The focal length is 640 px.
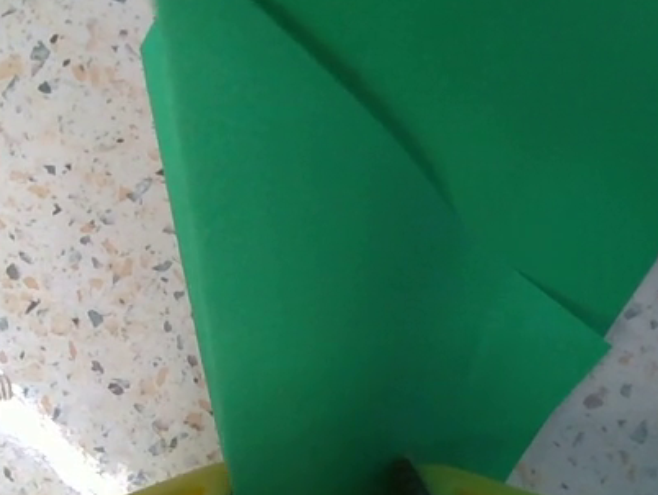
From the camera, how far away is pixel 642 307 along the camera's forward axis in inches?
4.38

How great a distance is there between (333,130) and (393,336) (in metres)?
0.032

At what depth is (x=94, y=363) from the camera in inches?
4.33

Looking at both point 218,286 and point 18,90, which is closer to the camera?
point 218,286

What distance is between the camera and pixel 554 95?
0.341ft

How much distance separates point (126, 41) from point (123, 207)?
0.095 ft

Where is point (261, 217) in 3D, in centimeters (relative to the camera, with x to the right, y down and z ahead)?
(-0.9, -0.4, 8.9)

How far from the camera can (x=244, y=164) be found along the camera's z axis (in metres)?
0.089

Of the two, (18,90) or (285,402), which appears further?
(18,90)

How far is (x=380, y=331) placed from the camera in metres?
0.095

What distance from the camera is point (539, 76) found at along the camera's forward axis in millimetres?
104

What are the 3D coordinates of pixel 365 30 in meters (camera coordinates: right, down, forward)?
(0.006, -0.034, 0.101)

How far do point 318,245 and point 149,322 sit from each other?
3.7cm

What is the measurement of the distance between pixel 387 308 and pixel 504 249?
23mm

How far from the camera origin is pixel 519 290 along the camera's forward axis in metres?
0.103

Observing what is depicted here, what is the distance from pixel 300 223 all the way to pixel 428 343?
2.7cm

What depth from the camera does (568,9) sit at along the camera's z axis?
0.104 meters

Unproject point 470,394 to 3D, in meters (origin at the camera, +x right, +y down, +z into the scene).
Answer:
(0.022, 0.023, 0.102)

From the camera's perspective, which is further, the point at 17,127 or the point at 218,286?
the point at 17,127

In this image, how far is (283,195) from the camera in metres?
0.090
